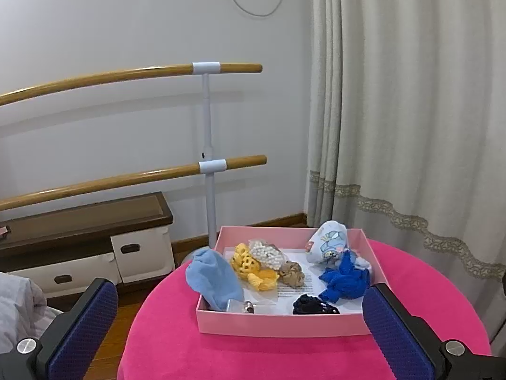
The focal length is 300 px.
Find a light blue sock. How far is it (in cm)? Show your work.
Position in the image: (212, 278)
Endpoints: (194, 252), (228, 302)
Apparent size = √((228 - 194)² + (302 - 252)²) = 60 px
Real size ≈ 10.4 cm
Distance from the camera = focal length × real size / apparent size = 300 × 10.4 / 60 = 52.0 cm
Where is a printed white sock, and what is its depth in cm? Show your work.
Position in the image: (327, 243)
Endpoints: (315, 264), (340, 223)
Apparent size = √((340 - 315)² + (264 - 223)²) = 48 px
Real size ≈ 9.5 cm
Distance from the camera = focal length × real size / apparent size = 300 × 9.5 / 48 = 59.4 cm
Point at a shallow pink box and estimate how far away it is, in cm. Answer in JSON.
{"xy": [275, 325], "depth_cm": 41.5}
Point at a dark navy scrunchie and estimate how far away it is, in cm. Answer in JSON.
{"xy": [313, 304], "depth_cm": 45.4}
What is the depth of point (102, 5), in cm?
128.3
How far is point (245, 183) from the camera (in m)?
2.070
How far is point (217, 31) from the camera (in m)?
1.608
